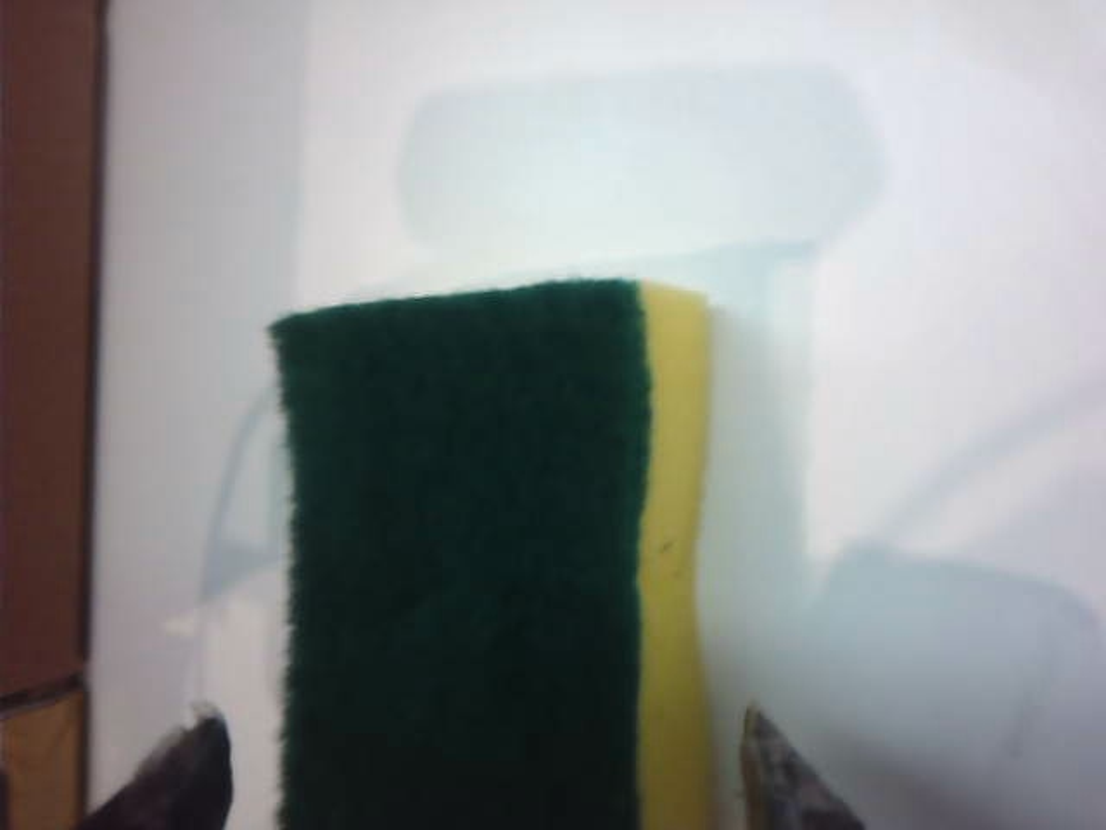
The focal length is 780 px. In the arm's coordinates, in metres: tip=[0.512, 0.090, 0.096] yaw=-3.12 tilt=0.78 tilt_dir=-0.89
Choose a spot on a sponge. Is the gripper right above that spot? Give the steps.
Sponge: at (465, 555)
Where the gripper would land: (567, 680)
Gap right in the image ≈ -0.018 m
Gap up in the image ≈ 0.016 m
Image right, in the arm's axes = (cos(yaw), sin(yaw)) = (cos(-3.12), sin(-3.12)) = (-1.000, -0.022)
Image up, in the arm's axes = (-sin(yaw), cos(yaw)) = (0.022, -1.000)
Move = gap right × image right + gap up × image up = -0.018 × (-1.000, -0.022) + 0.016 × (0.022, -1.000) = (0.018, -0.016) m
Target = tip + move = (0.512, 0.090) + (0.018, -0.016) = (0.530, 0.074) m
Distance to move = √(0.018² + (-0.016)²) = 0.024 m
Lined up (within 0.02 m)? 0.024 ≥ 0.02, so no
